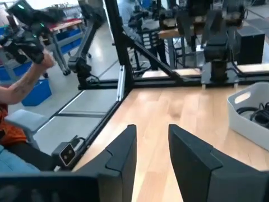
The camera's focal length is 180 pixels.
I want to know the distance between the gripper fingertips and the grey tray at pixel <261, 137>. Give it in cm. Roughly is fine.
37 centimeters.

